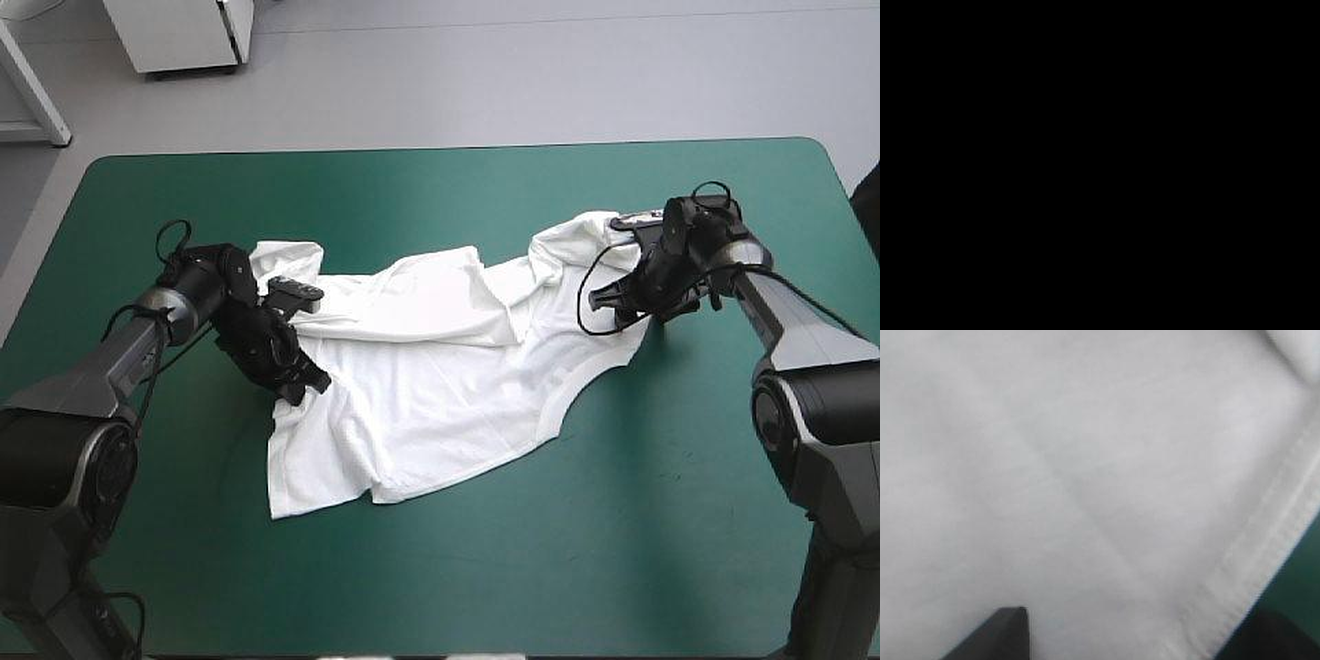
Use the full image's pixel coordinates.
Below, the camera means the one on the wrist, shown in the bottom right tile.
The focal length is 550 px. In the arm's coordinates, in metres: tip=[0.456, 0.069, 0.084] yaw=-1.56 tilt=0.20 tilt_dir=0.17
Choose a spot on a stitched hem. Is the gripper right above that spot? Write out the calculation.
Stitched hem: pixel (1268, 542)
Spot straight below the gripper: (1139, 648)
Gap right in the image ≈ 0.025 m
Gap up in the image ≈ 0.027 m
Image right, in the arm's axes = (cos(yaw), sin(yaw)) = (cos(-1.56), sin(-1.56)) = (0.011, -1.000)
Image up, in the arm's axes = (-sin(yaw), cos(yaw)) = (1.000, 0.011)
Move = gap right × image right + gap up × image up = 0.025 × (0.011, -1.000) + 0.027 × (1.000, 0.011) = (0.027, -0.025) m
Goal = tip + move = (0.456, 0.069) + (0.027, -0.025) = (0.483, 0.044) m
Distance to move = √(0.027² + (-0.025)²) = 0.037 m
Lined up (within 0.02 m)? 0.037 ≥ 0.02, so no
